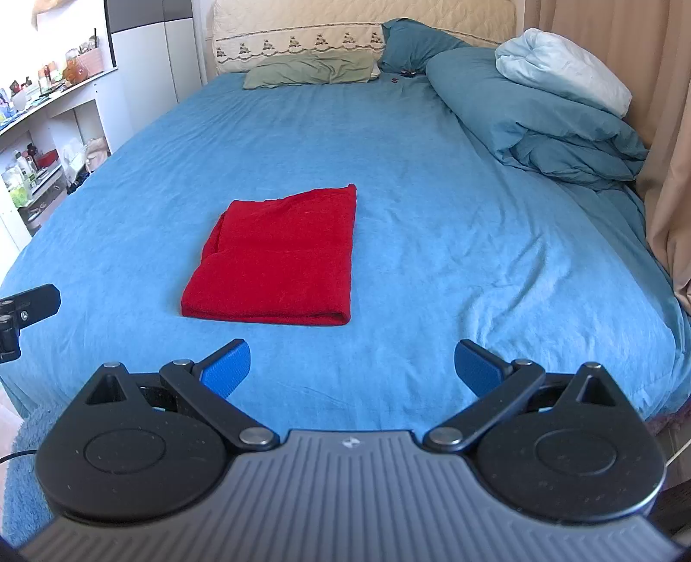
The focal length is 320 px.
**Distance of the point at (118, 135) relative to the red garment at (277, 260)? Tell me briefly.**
Roughly 115.5 cm.

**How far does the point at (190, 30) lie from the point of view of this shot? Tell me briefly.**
132.8 cm or so.

